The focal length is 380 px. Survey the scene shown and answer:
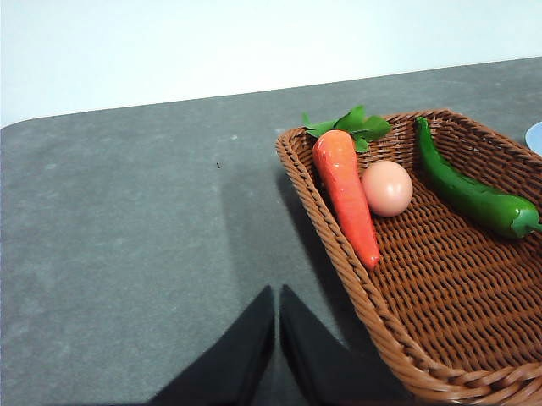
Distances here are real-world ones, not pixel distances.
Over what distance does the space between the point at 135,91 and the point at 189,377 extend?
691 millimetres

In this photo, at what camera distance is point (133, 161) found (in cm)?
50.9

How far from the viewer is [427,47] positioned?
2.419ft

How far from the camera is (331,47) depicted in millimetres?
704

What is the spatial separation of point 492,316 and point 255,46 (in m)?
0.58

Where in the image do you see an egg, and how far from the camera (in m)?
(388,187), 0.323 m

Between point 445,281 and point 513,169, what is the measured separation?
12.6cm

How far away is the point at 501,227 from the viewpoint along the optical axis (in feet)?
0.96

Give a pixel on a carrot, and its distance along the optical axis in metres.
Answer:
(345, 190), 0.319 metres

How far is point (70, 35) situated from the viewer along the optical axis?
61.3cm

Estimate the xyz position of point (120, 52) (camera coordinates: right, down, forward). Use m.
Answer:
(-0.260, -0.251, 0.642)

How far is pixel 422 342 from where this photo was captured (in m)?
0.24

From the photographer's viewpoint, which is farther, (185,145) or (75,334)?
(185,145)

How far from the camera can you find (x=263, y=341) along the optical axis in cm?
9.3

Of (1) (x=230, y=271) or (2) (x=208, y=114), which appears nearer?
(1) (x=230, y=271)

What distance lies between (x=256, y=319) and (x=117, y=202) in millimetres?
368

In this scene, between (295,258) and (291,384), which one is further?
(295,258)

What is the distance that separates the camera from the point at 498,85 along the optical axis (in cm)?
65.9

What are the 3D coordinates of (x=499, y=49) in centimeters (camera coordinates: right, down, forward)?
(44.0, -30.6, 76.6)

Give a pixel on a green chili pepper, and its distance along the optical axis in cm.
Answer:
(469,190), 32.6 cm
